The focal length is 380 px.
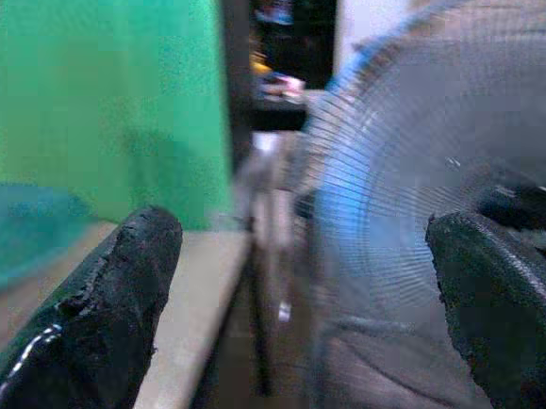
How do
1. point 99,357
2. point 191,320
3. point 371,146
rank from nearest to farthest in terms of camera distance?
1. point 99,357
2. point 191,320
3. point 371,146

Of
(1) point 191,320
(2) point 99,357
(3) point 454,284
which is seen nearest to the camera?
(2) point 99,357

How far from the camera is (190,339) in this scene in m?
0.296

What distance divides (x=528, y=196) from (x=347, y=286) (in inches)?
7.70

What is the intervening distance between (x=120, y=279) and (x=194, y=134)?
313 mm

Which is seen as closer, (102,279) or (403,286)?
(102,279)

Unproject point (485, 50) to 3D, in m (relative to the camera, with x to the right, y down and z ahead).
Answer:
(0.184, -0.134, 0.323)

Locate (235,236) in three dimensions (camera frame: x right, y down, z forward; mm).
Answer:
(-41, 34, 416)

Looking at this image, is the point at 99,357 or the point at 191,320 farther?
the point at 191,320

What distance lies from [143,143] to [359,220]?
23.4cm

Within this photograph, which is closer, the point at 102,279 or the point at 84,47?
the point at 102,279

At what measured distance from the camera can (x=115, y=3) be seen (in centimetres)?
32.5

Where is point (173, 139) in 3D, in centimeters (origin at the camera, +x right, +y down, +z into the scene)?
(-9.7, -6.5, 37.6)

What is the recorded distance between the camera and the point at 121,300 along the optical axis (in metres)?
0.070

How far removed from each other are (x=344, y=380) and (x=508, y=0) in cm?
50.0

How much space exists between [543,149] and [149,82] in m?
0.355

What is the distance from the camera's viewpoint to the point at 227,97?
0.369 metres

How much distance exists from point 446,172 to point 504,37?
0.403ft

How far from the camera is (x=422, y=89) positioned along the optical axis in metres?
0.348

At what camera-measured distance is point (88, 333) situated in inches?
2.45

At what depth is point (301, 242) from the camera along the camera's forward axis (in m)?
0.448

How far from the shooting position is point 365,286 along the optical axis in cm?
41.2

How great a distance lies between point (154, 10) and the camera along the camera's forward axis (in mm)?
322
